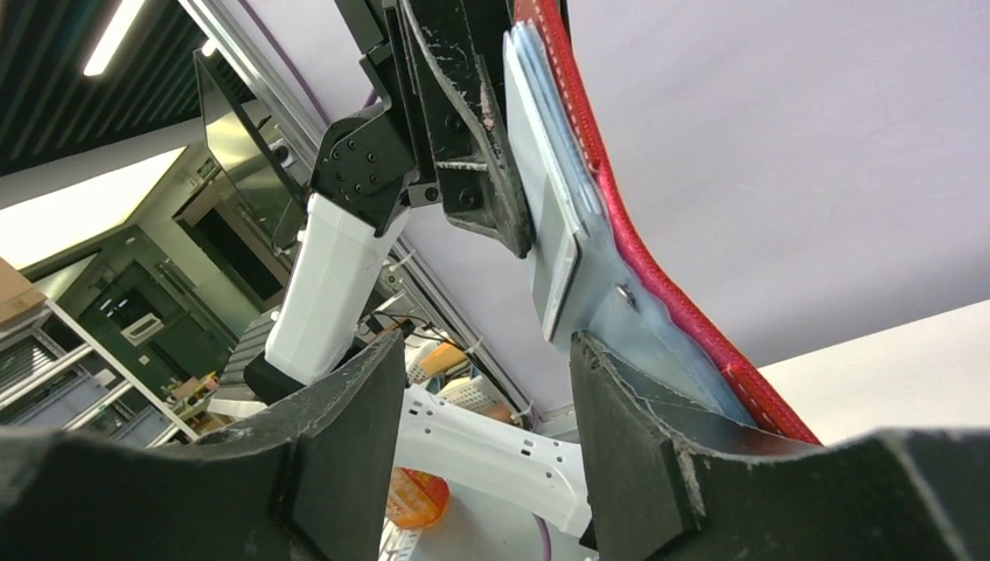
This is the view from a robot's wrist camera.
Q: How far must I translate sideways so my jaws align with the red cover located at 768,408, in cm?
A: 5.4 cm right, approximately.
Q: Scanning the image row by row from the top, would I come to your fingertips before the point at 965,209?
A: No.
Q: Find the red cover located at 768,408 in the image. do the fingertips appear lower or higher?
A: The fingertips are higher in the image.
